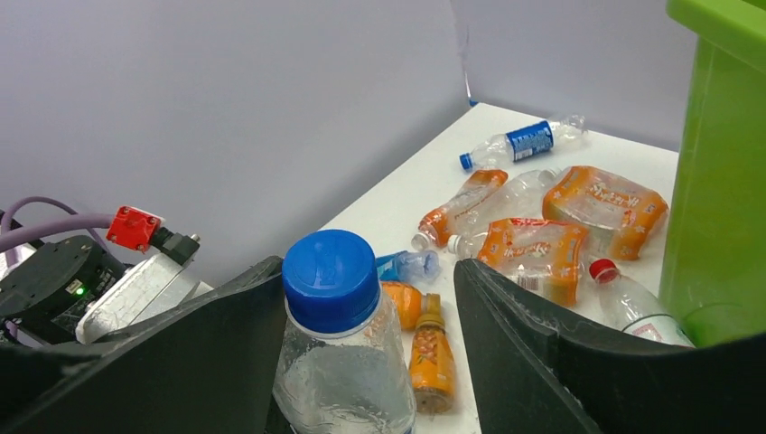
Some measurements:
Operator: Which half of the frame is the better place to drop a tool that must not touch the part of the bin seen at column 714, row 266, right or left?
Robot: left
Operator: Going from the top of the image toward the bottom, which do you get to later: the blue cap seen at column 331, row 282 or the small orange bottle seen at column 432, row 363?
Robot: the small orange bottle
